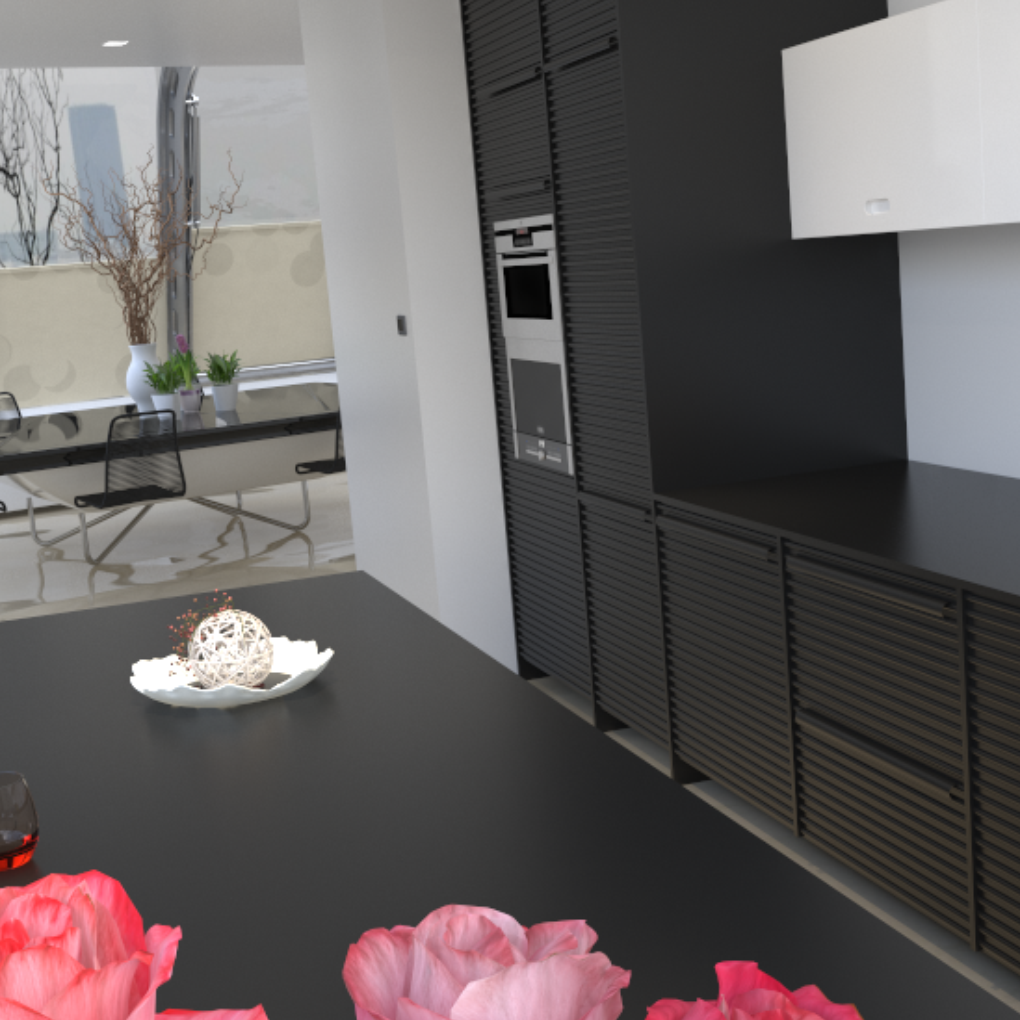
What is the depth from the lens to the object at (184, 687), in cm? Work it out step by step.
Edges: (132, 685), (334, 651)
Real size across the line of sight ≈ 34.7 cm
Apparent size = √((334 - 132)² + (685 - 651)²) = 205 px
Focal length ≈ 1650 px
Distance = focal length · real size / apparent size = 1650 · 34.7 / 205 = 279.3 cm
